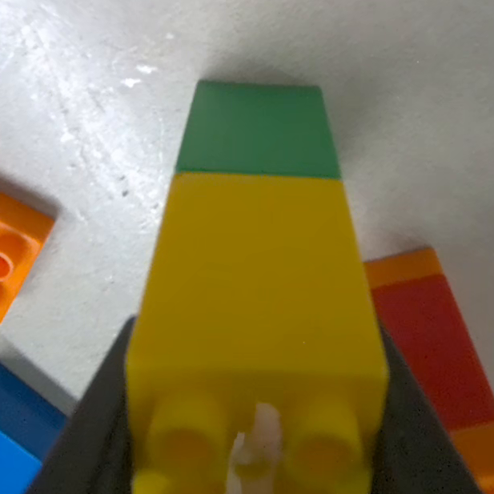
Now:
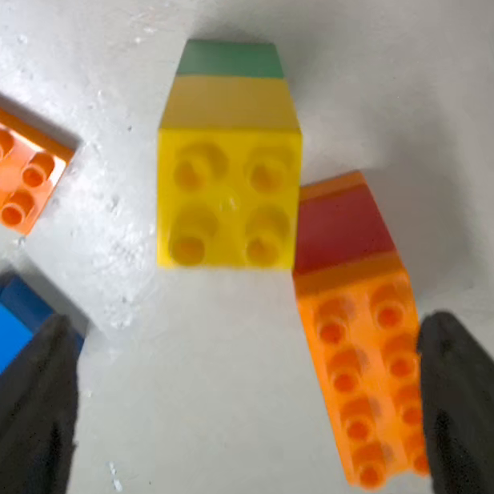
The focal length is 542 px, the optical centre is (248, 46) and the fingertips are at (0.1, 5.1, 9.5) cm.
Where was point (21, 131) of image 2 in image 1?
out of view
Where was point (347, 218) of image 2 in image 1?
[422, 339]
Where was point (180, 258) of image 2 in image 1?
out of view
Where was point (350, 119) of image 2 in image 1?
[423, 183]
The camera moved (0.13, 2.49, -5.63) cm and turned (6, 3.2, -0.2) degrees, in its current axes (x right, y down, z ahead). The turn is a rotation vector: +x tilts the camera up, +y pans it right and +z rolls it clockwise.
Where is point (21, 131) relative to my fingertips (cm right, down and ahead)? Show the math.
Same point in image 1: out of view, so can't triangulate
Depth by eye: about 19.0 cm
Right of the camera: about -8.0 cm
Down from the camera: about 2.8 cm
From the fingertips = (right, down, depth) - fingertips = (-8.0, 2.8, 19.0) - (0.1, 5.1, 9.5) = (-8.1, -2.3, 9.5) cm
If I closed now, would that point be between the fingertips? no
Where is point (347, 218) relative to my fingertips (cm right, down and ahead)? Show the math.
Same point in image 1: (422, 339)
Lens distortion: small
With the camera's turn undone = (422, 339) rotated by (-6, -3.2, 0.2) degrees = (398, 412)
Shift in y = 412 - 218 = 194 px
Pixels from centre = 412 - 46 = 366 px
Depth = (focal length * move down - pixels from centre * move ahead) / shift = (542 * 2.49 - 366 * (-5.63)) / 194 = (1349.58 - (-2060.58)) / 194 = 3410.16 / 194 = 17.6 cm
Right of the camera: about 3.2 cm
Down from the camera: about 5.2 cm
From the fingertips = (right, down, depth) - fingertips = (3.2, 5.2, 17.6) - (0.1, 5.1, 9.5) = (3.1, 0.1, 8.1) cm
If I closed now, would that point be between the fingertips? no
